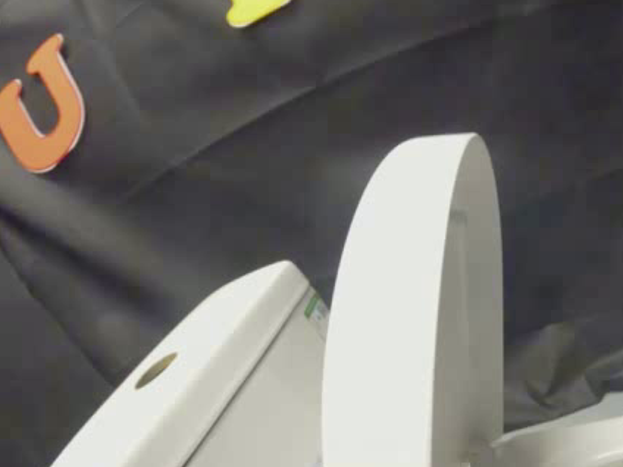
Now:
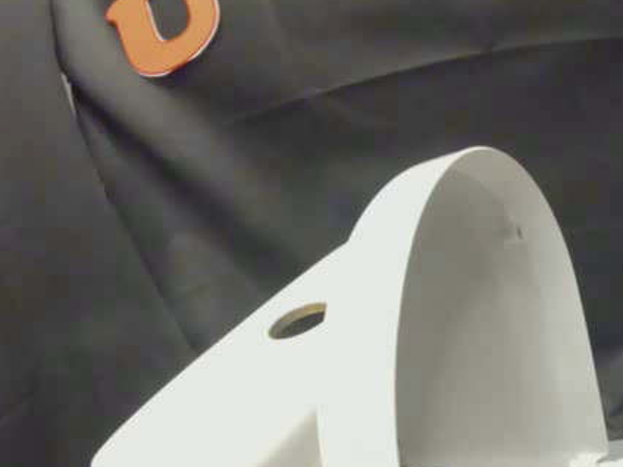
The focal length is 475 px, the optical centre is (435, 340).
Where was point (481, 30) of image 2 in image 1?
[308, 65]
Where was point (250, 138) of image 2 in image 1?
[139, 213]
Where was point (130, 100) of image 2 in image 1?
[27, 198]
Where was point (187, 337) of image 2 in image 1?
hidden
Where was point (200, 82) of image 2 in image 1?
[82, 170]
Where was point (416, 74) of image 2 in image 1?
[263, 121]
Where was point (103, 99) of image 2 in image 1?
[4, 200]
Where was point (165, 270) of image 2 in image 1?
[101, 350]
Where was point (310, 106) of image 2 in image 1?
[181, 172]
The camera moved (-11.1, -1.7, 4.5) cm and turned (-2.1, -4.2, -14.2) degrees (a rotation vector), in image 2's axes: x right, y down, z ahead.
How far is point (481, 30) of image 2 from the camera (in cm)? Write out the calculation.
Match in image 1: (308, 65)
Lens distortion: too large to triangulate
Estimated depth ≈ 65.5 cm
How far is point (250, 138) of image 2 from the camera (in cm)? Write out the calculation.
Match in image 1: (139, 213)
Lens distortion: too large to triangulate
Estimated depth ≈ 92.2 cm
